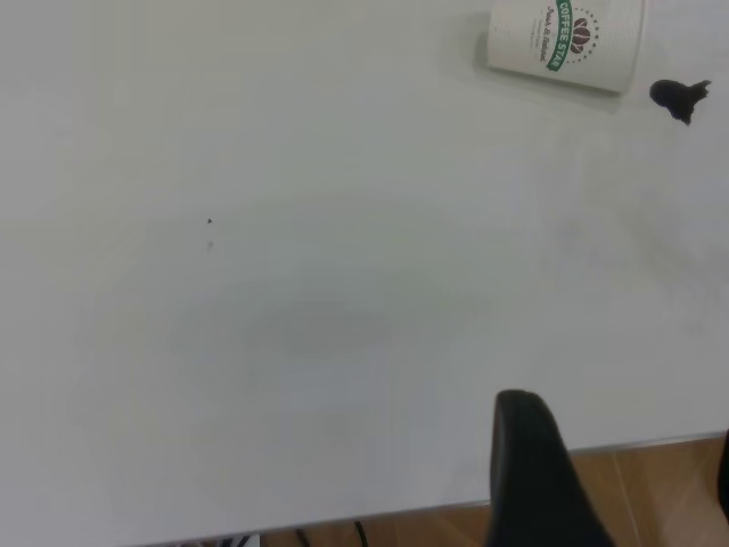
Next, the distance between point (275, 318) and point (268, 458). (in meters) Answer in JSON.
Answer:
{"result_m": 0.10}
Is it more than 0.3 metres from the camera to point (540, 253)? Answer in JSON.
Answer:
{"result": true}
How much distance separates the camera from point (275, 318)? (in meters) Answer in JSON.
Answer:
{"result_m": 0.51}
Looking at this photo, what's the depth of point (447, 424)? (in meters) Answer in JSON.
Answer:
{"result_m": 0.48}
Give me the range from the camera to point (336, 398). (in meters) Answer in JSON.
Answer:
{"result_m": 0.49}
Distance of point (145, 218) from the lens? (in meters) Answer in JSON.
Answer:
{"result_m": 0.55}
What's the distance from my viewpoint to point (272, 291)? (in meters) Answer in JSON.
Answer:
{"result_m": 0.52}
